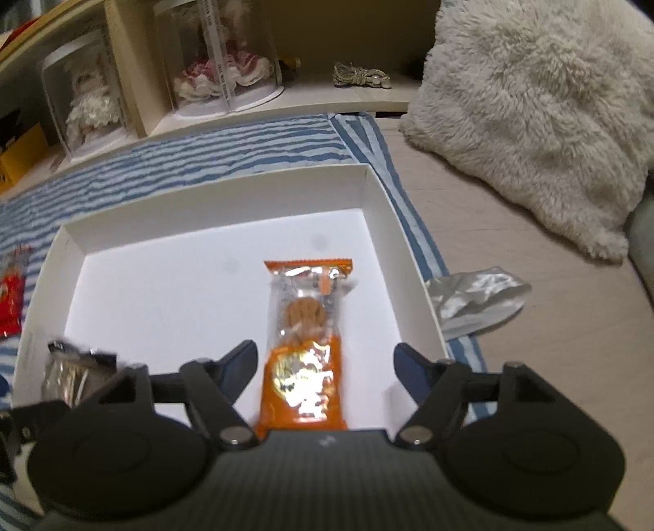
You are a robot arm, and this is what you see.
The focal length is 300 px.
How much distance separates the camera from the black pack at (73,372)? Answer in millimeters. 154
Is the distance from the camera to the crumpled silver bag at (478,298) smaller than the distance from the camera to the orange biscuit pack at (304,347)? no
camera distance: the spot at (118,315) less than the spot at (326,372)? no
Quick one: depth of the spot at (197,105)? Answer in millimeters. 394
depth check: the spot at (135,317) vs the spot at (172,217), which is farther spot at (172,217)
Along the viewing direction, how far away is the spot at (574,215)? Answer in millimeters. 251
